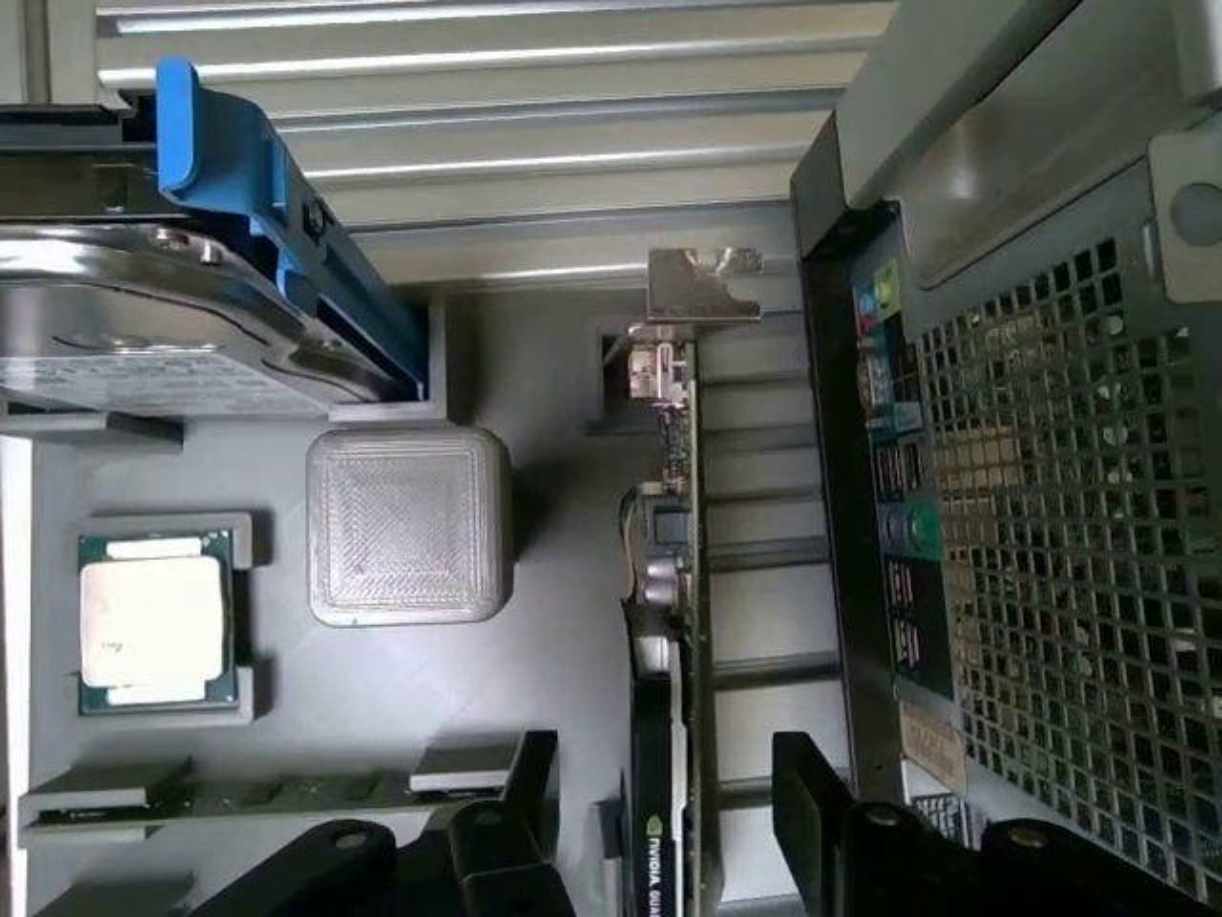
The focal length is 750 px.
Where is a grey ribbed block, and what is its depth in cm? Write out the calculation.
Position in the image: (405, 522)
Opposite edges: (308, 529), (510, 522)
Size in pixels = sqrt((510 - 308)^2 + (529 - 522)^2) = 202 px
Real size ≈ 2.9 cm
Distance = focal length * real size / size in pixels = 750 * 2.9 / 202 = 10.8 cm
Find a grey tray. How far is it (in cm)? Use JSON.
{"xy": [554, 383], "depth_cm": 25.0}
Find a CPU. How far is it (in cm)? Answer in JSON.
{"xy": [157, 616], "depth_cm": 22.5}
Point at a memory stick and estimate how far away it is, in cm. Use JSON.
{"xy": [210, 791], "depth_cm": 22.6}
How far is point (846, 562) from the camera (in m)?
0.238
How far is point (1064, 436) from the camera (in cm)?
14.7
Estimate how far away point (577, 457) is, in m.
0.249
